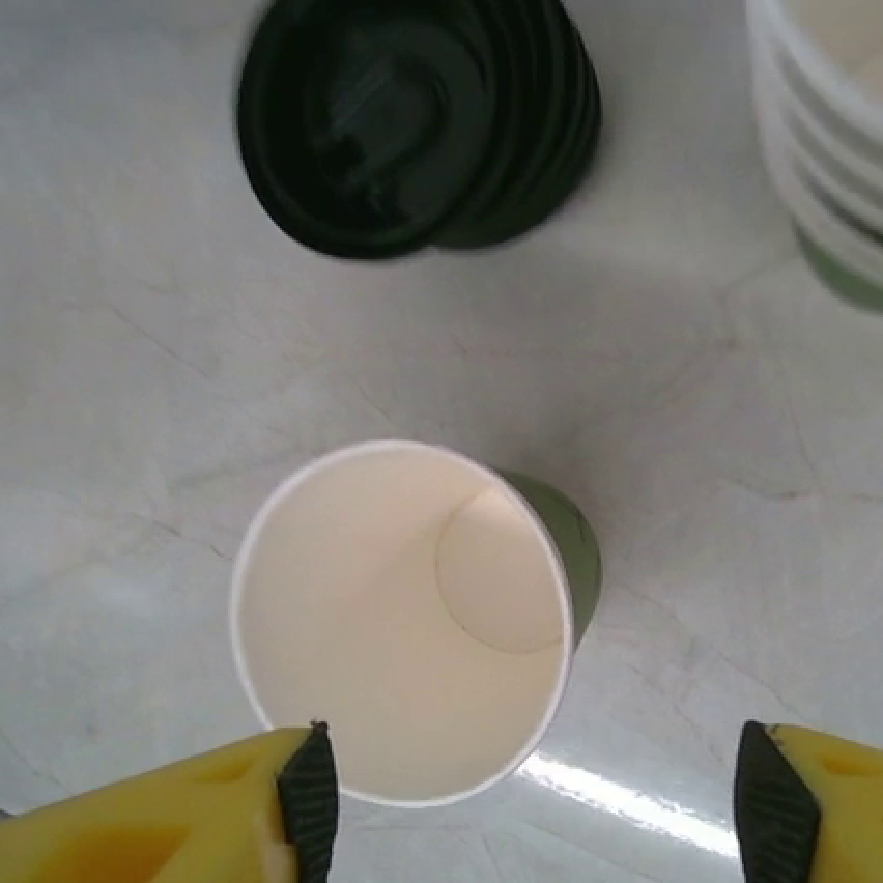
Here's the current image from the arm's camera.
- the green cup at (403, 620) lateral side vs the fingertips: left
- the green cup at (403, 620) forward offset from the jaw tips along the gripper's pointing direction (mm): 156
